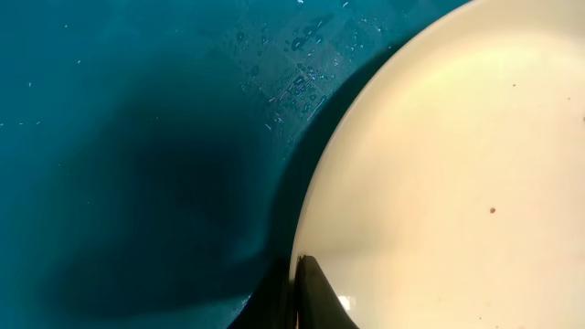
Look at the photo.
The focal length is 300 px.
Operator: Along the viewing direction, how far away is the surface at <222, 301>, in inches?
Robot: around 4.0 in
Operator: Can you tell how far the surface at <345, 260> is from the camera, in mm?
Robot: around 107 mm
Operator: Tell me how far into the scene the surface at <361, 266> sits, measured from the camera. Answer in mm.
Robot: around 109 mm
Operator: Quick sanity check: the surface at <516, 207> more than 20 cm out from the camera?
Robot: no
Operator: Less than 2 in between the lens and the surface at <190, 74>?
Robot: no
